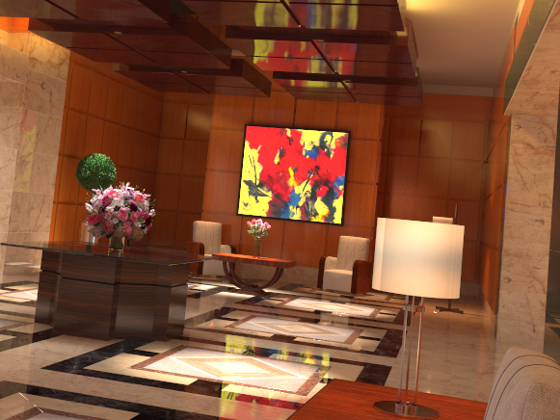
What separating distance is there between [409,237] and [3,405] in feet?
9.27

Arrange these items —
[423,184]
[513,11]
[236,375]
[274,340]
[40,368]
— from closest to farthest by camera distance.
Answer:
1. [40,368]
2. [236,375]
3. [274,340]
4. [513,11]
5. [423,184]

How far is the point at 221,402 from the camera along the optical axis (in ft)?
18.5

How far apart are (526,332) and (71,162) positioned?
7.88m

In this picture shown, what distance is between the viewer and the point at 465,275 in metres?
17.5

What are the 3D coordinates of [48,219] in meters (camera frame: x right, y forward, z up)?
(-3.60, 13.13, -0.15)

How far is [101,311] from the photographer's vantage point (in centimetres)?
748

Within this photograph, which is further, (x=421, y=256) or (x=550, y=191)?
(x=550, y=191)

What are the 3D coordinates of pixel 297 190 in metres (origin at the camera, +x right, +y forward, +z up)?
(0.31, 15.85, 0.37)

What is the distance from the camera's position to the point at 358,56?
1061 cm

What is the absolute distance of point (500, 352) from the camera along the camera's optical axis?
9.58 m

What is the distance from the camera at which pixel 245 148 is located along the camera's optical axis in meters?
16.1

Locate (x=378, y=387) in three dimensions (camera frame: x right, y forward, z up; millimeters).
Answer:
(424, 3866, -770)

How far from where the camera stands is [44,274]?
8.02 meters

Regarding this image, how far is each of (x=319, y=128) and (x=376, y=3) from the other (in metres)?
7.95

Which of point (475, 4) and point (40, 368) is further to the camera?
point (475, 4)

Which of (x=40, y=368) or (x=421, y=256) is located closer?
(x=421, y=256)

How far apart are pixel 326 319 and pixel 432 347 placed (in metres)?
1.81

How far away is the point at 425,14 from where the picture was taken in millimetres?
11856

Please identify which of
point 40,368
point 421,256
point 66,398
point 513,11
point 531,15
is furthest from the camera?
point 513,11

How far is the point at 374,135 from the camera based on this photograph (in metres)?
15.7

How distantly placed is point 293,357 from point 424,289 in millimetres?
4537

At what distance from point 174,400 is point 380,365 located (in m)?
2.74
